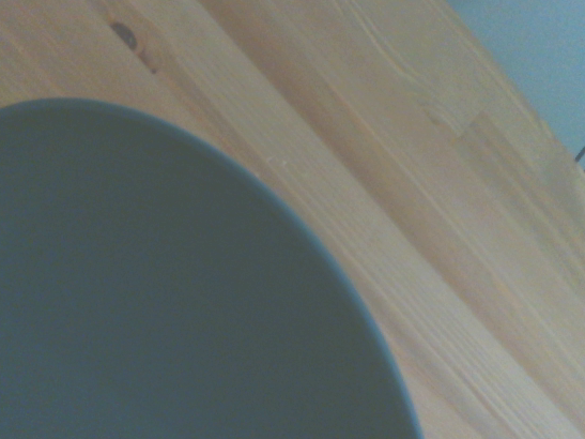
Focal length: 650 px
Could you estimate how far pixel (382, 190) is from the camera?
Options: 25.3 centimeters | 44.1 centimeters
Answer: 44.1 centimeters
Tell me whether pixel (375, 273) is closer to the camera than pixel (552, 170).
Options: Yes | No
Answer: Yes
From this vantage point, how far off is pixel (416, 227)?
Options: 44.5 centimeters | 21.3 centimeters | 92.8 centimeters
Answer: 44.5 centimeters
